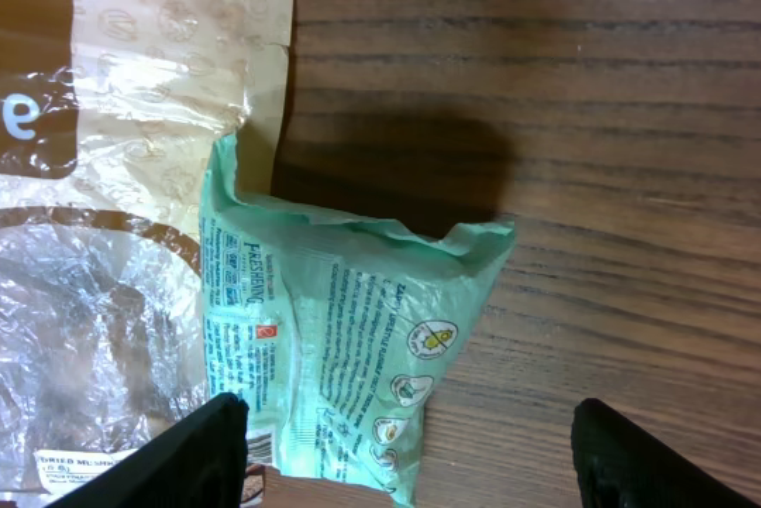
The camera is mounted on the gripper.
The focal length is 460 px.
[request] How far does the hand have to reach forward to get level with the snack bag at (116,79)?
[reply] 1.5 inches ahead.
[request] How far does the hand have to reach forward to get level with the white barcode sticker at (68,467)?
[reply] 1.7 inches ahead.
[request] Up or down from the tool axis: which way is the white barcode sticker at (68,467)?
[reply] Move down.
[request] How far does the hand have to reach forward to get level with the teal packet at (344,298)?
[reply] 0.7 inches ahead.
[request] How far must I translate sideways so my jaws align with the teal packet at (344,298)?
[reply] It's 0.7 inches to the left.
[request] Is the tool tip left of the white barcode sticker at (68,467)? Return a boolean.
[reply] False
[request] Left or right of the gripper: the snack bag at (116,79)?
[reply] Left, I think.
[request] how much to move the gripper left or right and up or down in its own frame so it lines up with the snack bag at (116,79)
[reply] You'd move 2.7 inches to the left and 2.5 inches up.
